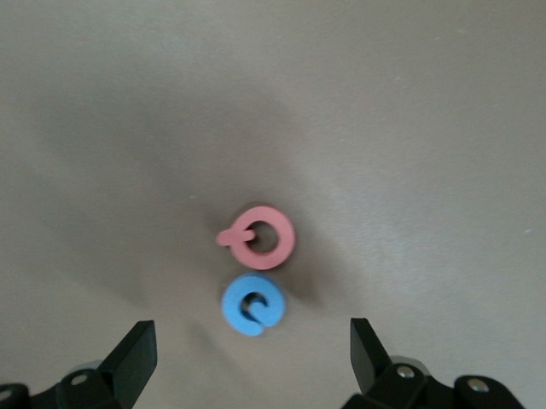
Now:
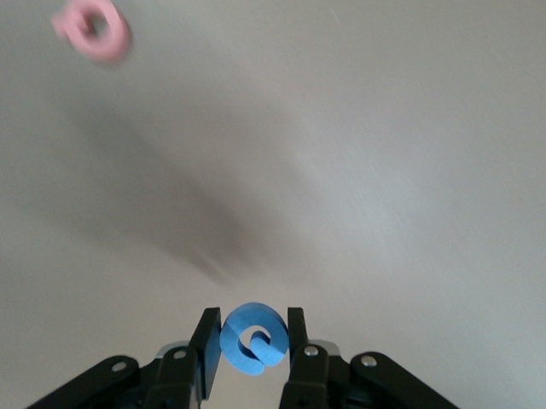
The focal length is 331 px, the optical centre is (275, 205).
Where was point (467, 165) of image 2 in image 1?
out of view
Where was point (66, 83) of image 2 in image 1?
[218, 292]
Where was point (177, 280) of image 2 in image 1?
out of view
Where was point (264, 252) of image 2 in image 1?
out of view
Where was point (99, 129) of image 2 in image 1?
[249, 340]
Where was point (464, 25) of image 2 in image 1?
out of view
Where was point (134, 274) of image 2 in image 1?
out of view
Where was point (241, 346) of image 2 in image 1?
moved
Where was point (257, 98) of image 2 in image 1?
[430, 315]
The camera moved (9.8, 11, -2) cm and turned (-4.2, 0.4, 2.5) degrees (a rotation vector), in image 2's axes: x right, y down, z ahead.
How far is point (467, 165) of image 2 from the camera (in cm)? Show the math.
Match in image 1: out of view, so can't triangulate
Depth by eye ≈ 21.6 cm
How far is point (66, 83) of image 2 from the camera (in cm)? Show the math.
Match in image 1: (218, 292)
Lens distortion: small
Without the rotation = (218, 292) rotated by (4.2, -0.4, -2.5) degrees = (220, 269)
Disparity in y = 269 - 83 = 186 px
Pixels from centre = 269 - 205 = 64 px
Depth = (focal length * move down - pixels from centre * move ahead) / disparity = (331 * 11 - 64 * (-2)) / 186 = (3641 - (-128)) / 186 = 3769 / 186 = 20.3 cm
